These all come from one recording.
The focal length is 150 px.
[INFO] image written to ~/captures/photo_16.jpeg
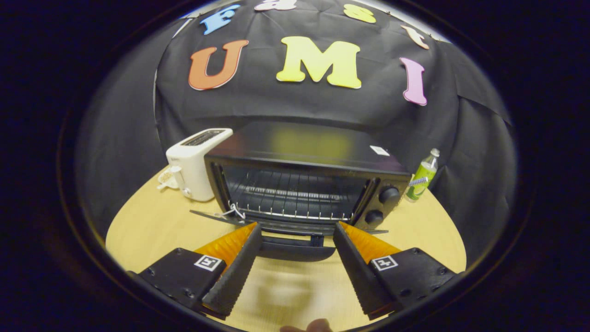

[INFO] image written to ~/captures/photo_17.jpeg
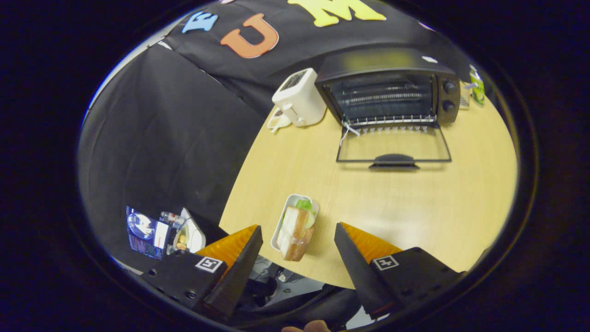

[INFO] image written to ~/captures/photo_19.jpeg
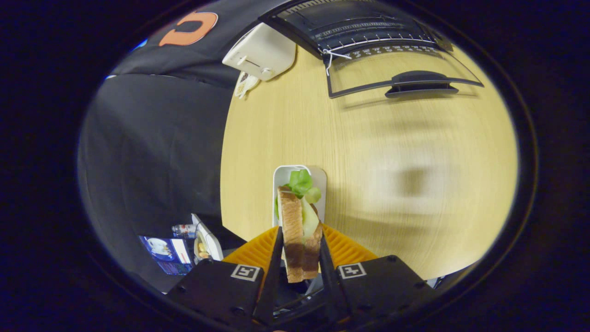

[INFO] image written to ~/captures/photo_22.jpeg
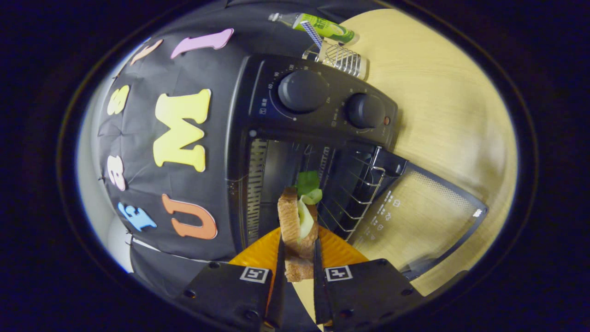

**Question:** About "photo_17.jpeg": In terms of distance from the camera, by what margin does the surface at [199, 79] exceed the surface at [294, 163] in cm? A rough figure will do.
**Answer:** 11 centimeters

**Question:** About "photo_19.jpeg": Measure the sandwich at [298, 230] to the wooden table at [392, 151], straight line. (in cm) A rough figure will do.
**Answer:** 15 centimeters

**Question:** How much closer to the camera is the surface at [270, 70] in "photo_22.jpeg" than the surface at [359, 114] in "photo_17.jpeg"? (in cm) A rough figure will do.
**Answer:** 28 centimeters

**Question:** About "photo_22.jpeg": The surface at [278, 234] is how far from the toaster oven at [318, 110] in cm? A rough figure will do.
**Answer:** 12 centimeters

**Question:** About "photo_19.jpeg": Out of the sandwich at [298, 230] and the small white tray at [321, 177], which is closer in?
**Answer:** The sandwich

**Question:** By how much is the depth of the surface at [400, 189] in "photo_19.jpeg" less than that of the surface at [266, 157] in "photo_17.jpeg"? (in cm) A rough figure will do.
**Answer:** 40 centimeters

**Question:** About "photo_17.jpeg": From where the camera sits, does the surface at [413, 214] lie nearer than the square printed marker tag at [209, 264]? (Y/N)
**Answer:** N

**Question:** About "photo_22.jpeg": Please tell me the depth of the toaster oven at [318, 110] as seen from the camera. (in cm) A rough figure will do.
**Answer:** 10 centimeters

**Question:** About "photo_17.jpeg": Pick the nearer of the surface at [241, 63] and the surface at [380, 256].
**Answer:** The surface at [380, 256]

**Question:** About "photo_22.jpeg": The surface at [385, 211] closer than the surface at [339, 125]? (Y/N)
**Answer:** N

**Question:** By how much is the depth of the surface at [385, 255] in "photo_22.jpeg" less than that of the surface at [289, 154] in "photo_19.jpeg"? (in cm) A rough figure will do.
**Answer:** 13 centimeters

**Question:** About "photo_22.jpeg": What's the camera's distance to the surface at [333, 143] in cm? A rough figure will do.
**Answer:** 12 centimeters

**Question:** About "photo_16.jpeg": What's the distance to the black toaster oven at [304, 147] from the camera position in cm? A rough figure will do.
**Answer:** 23 centimeters

